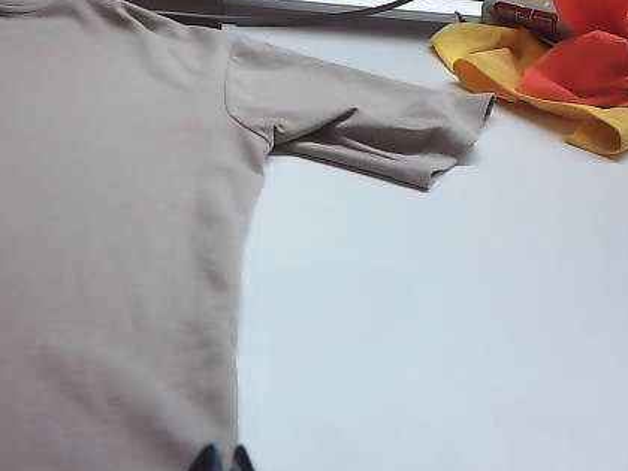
Measure the sideways offset of the T-shirt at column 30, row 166 from the jaws. Round it. Write numbers in words. -> six inches left
Along the gripper's pointing direction, would the T-shirt lie beyond a 16 inches advance? Yes or no? -> no
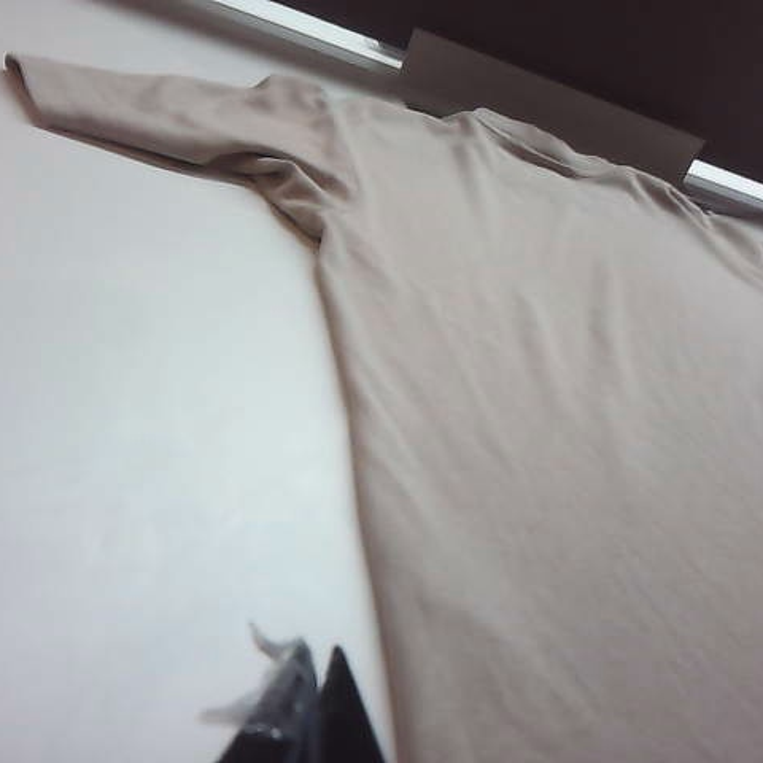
Measure the sideways offset of the T-shirt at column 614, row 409 from the jaws. Round it. Write numbers in words. -> six inches right
Along the gripper's pointing direction, would the T-shirt lie beyond a 20 inches advance? Yes or no? -> no
